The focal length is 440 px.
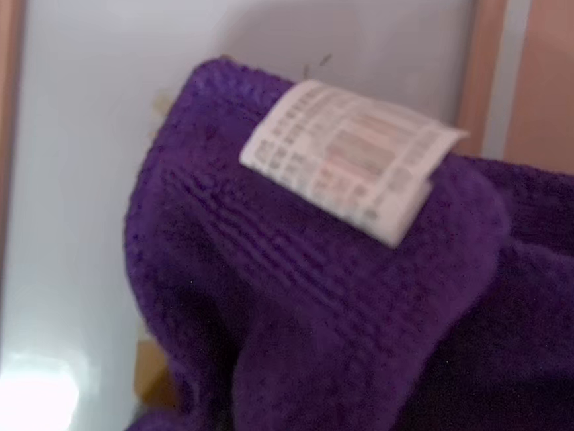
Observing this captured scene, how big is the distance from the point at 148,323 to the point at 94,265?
0.024m

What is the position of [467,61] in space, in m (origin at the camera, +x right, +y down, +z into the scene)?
(0.044, -0.036, 0.108)

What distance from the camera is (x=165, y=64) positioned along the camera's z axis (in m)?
0.094

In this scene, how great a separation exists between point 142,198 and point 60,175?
2.9cm

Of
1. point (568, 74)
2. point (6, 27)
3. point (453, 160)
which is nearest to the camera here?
point (453, 160)

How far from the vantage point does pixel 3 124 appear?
8.8cm

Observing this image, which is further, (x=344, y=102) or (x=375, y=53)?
(x=375, y=53)

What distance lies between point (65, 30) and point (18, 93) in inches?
0.62

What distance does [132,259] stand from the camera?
0.080 metres

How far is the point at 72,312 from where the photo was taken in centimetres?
9.9

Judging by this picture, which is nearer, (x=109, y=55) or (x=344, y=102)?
(x=344, y=102)

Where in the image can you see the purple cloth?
(389, 339)

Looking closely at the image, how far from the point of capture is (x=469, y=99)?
0.361ft

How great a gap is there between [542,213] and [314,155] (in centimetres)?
4.7

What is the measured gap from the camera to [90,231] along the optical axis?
9.7 centimetres

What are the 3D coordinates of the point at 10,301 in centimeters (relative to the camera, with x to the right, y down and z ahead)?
(-5.9, 1.6, 9.6)

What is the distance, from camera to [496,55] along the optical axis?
0.108 metres

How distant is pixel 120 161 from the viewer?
0.314 feet
